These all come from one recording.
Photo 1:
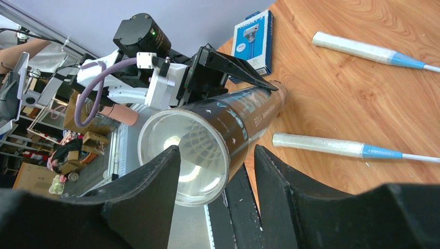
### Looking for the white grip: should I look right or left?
right

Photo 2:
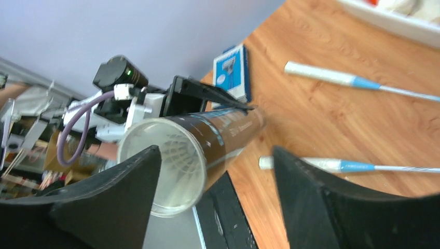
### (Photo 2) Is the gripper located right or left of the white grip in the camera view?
left

